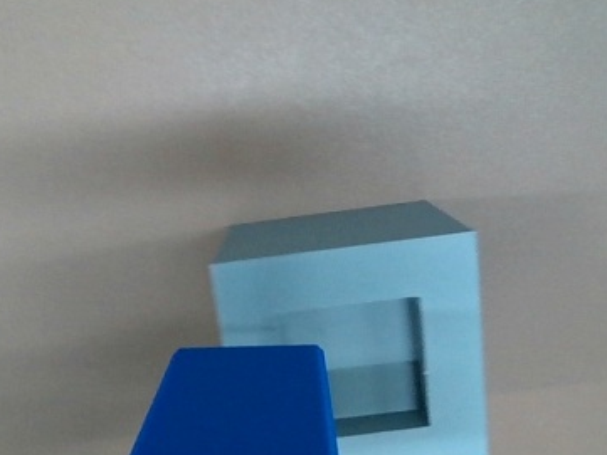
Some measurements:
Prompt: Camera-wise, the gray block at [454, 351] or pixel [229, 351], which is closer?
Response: The nearer one is pixel [229, 351].

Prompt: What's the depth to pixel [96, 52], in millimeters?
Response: Close to 280 millimeters.

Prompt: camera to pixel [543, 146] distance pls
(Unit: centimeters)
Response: About 29.2 centimeters.

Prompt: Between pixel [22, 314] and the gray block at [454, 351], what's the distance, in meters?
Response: Estimated: 0.200 meters.

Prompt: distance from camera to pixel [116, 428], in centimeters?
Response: 31.2 centimeters, roughly.

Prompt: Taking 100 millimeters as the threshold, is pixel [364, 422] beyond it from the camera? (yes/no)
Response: yes

